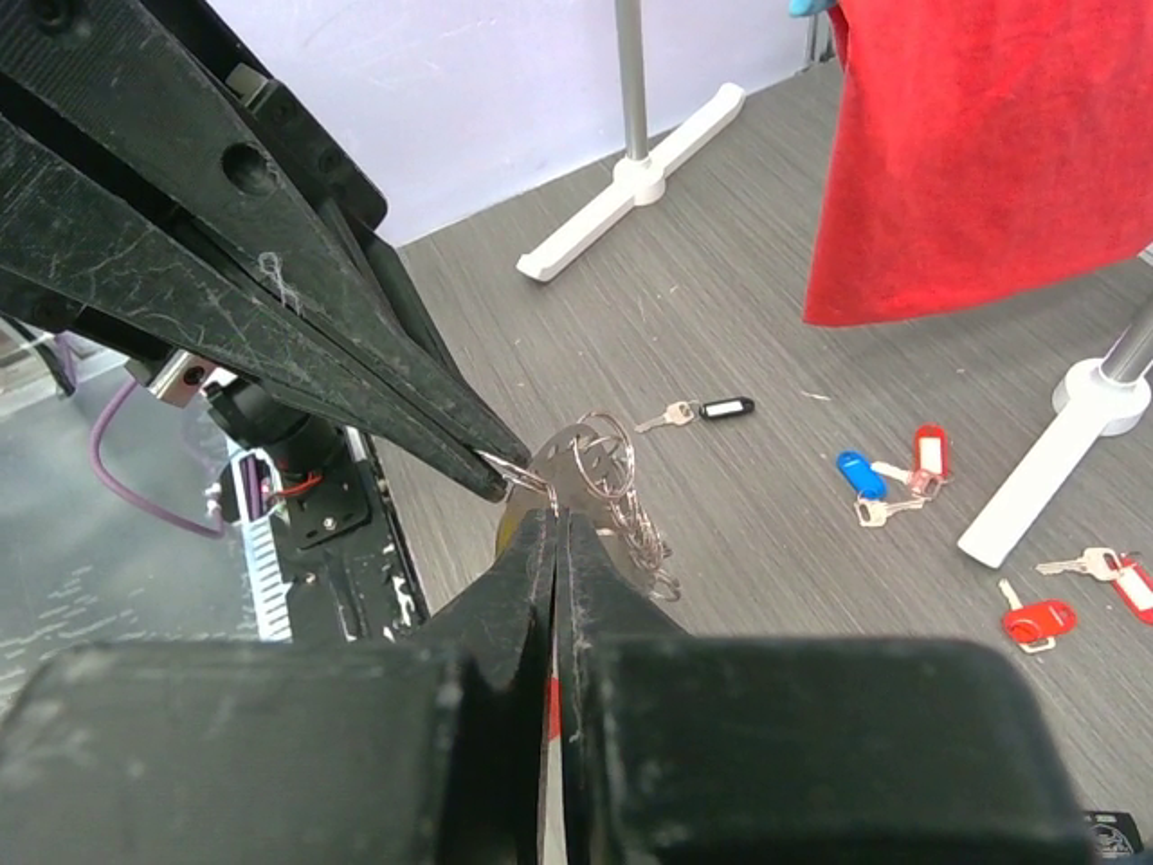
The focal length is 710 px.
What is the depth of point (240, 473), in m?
0.683
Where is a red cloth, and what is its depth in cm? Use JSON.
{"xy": [991, 172], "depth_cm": 40.7}
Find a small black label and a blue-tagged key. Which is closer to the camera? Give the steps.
Small black label: at (1114, 828), depth ≈ 40.8 cm
Blue-tagged key: at (854, 467), depth ≈ 56.2 cm
Depths: 40.8 < 56.2
Closer to the camera: small black label
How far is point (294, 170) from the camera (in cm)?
15.9
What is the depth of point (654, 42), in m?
0.839
